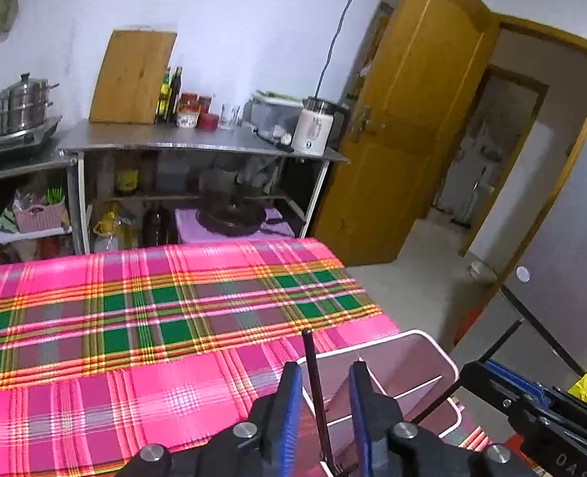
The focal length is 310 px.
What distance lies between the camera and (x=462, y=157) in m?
3.226

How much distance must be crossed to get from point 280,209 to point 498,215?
2.178 m

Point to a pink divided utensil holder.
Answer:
(425, 356)

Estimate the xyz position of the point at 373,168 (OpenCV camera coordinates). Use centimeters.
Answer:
(41.5, -38.3, 159.0)

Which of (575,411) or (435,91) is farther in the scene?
(435,91)

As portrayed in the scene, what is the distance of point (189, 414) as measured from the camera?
10.69 inches

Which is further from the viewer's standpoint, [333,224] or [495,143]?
[495,143]

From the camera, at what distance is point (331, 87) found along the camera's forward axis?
5.294 feet

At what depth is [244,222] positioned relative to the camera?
53.30 inches

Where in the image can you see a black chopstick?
(318, 392)

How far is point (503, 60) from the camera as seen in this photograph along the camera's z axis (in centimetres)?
220.8

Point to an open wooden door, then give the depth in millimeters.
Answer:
(411,131), 1554 millimeters

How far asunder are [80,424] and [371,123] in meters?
1.530

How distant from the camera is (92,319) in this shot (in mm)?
342

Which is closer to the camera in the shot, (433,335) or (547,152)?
(433,335)

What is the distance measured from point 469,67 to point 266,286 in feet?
5.965

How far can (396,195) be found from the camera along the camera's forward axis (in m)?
1.797

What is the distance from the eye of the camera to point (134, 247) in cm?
146.4

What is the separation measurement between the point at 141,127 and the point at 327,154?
82.0 centimetres

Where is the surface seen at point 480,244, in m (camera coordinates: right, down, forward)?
(1.861, -0.002, 2.692)
